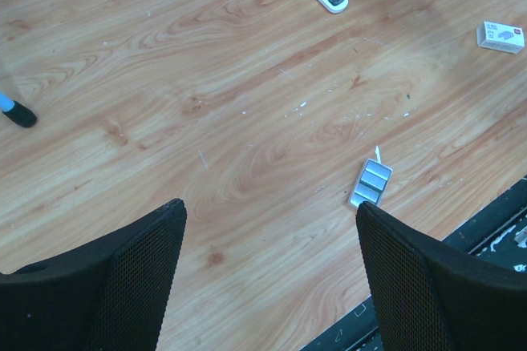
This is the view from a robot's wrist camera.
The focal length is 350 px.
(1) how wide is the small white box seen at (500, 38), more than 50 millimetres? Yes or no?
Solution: no
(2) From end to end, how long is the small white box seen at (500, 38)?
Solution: ~60 millimetres
